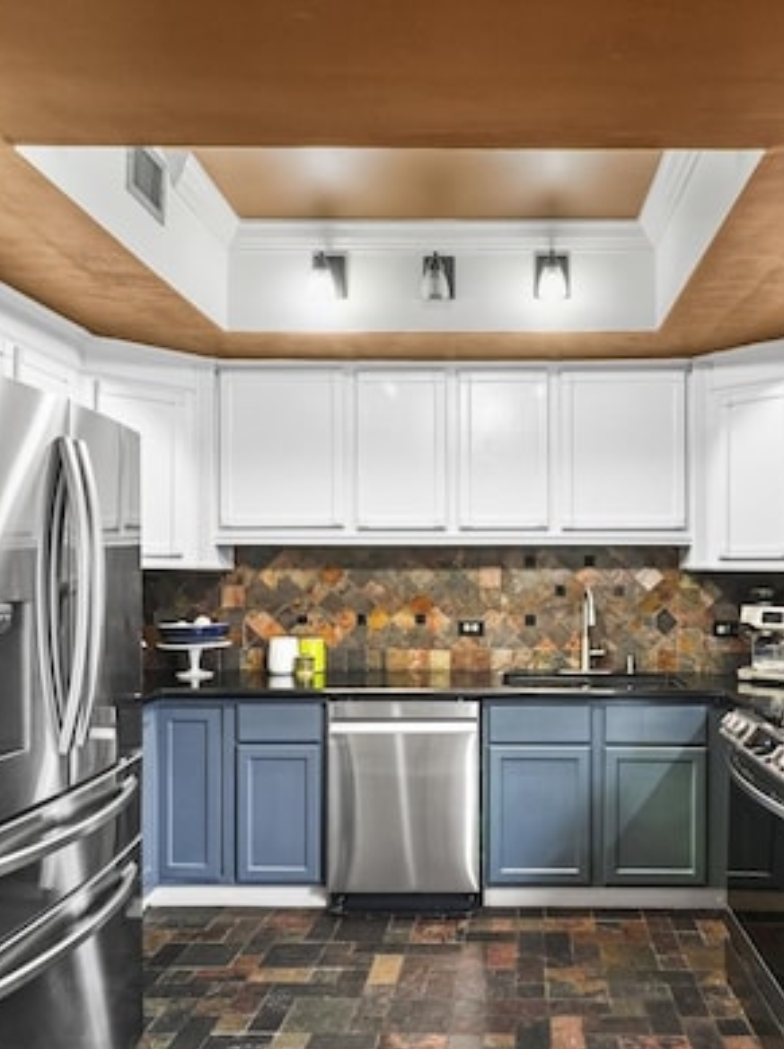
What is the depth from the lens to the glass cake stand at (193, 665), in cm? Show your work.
Opposite edges: (156, 648), (231, 644)
Actual size parallel to the image plane ≈ 32.9 cm
Size in the image = √((231 - 156)² + (648 - 644)²) = 75 px
Focal length ≈ 1030 px
Depth = focal length · actual size / size in the image = 1030 · 32.9 / 75 = 451.8 cm
